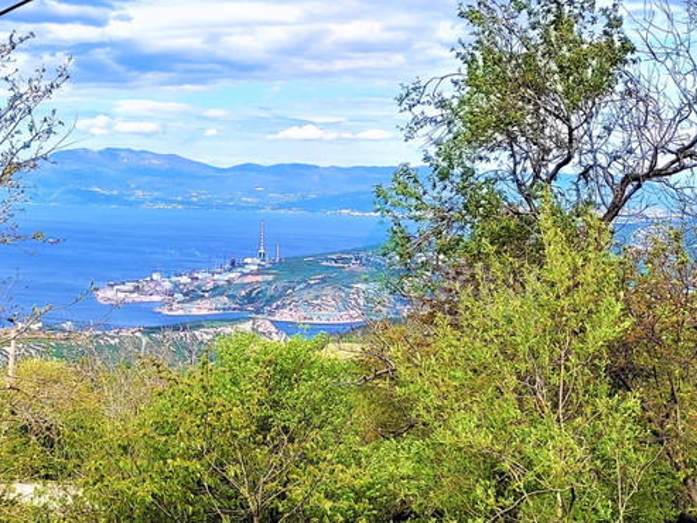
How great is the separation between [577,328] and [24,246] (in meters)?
5.67

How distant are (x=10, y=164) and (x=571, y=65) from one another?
27.9 feet

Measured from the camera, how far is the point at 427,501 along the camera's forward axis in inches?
379

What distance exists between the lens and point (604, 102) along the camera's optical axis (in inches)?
554

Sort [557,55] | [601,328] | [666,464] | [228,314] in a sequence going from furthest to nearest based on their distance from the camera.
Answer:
[228,314], [557,55], [666,464], [601,328]

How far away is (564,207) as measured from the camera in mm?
13355

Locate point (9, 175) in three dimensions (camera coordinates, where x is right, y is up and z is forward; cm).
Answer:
(-329, 83, 939)

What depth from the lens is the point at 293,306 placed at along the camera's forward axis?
196ft

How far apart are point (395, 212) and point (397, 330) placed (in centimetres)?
199

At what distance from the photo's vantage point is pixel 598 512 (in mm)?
8270

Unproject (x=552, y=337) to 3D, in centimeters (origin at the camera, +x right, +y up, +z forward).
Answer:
(194, -72, 920)

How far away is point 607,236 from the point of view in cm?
1022

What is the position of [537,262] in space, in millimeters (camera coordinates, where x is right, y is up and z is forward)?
(2657, -12, 13568)

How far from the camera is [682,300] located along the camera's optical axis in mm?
10530

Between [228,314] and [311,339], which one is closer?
[311,339]

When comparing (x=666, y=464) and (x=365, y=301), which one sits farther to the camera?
(x=365, y=301)

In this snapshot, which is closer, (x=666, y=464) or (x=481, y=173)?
(x=666, y=464)

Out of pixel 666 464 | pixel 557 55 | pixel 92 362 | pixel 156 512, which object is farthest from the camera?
pixel 92 362

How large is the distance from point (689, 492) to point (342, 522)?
8259mm

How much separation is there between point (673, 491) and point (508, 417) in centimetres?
509

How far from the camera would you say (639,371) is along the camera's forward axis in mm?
11235

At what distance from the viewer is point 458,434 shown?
8425mm

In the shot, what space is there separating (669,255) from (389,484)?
13.3ft
